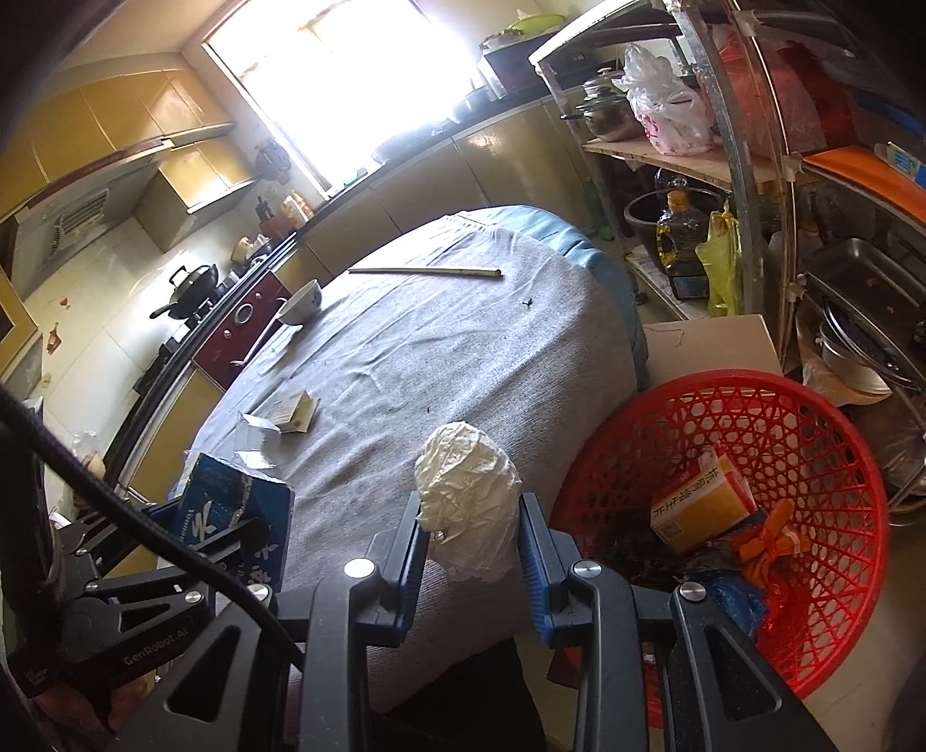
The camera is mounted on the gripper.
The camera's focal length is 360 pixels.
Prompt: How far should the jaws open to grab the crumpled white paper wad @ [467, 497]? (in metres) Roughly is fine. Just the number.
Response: 0.03

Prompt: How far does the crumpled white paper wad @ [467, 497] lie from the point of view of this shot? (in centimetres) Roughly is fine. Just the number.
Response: 10

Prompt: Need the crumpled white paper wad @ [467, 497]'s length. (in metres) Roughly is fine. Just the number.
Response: 0.05

